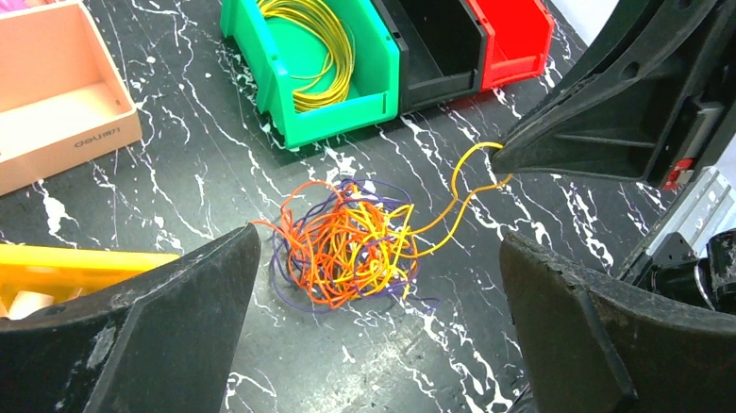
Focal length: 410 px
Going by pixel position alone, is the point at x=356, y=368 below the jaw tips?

Yes

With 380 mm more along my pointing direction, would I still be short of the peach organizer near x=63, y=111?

No

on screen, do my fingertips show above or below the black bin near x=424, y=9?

Below

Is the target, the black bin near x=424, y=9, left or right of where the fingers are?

right

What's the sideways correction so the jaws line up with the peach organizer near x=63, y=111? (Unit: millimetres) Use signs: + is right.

-250

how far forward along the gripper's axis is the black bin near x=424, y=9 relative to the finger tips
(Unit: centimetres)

39.5

